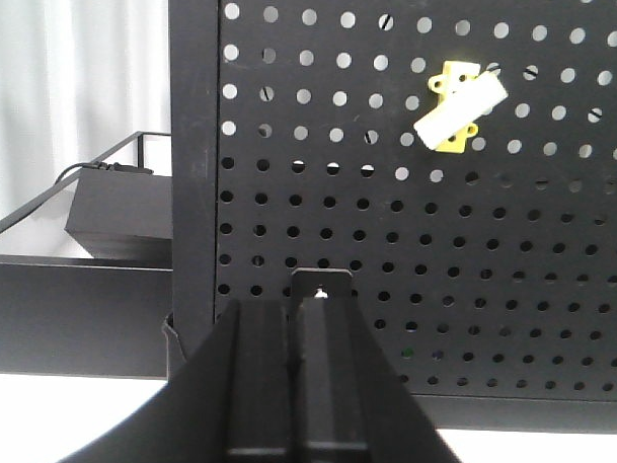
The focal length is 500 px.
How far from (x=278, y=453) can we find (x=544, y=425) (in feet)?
0.877

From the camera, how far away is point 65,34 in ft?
2.797

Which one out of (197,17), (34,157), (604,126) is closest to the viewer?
(197,17)

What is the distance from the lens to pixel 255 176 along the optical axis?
224 mm

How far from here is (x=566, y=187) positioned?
0.233 metres

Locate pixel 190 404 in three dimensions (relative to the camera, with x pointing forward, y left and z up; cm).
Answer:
(7.0, 1.6, -2.4)

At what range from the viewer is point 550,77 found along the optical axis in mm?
214

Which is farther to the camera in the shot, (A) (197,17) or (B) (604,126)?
(B) (604,126)

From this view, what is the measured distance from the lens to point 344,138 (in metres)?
0.219

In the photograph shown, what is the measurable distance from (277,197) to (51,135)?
0.859 meters

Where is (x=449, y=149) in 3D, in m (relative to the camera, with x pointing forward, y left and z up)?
(0.216, -0.060, 0.035)

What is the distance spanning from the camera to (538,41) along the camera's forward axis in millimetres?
209

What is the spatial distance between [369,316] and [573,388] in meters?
0.120

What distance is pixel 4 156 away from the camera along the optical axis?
3.001 feet

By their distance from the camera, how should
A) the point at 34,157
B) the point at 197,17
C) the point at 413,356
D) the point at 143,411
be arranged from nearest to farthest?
the point at 143,411
the point at 197,17
the point at 413,356
the point at 34,157

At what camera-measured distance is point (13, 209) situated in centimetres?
95.4

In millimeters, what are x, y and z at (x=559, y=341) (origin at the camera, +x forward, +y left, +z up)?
(265, -128, -56)

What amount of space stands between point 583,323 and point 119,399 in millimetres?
252

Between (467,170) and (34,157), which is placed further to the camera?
(34,157)

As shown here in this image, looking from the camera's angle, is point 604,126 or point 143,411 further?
point 604,126

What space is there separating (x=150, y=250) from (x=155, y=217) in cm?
2.2

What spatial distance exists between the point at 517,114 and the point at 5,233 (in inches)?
12.16

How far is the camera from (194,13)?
0.197 metres
